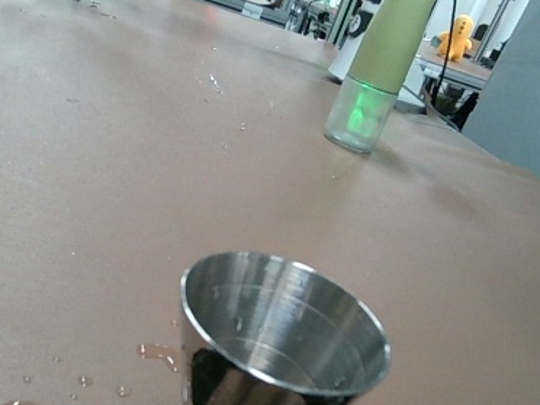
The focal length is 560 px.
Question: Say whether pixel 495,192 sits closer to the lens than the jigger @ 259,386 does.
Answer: no

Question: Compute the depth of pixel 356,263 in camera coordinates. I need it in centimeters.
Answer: 45 cm

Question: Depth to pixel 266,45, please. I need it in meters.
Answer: 1.36 m

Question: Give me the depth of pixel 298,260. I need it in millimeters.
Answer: 415 mm

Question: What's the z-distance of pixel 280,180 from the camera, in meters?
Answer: 0.56 m

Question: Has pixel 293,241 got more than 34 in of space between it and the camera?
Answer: no

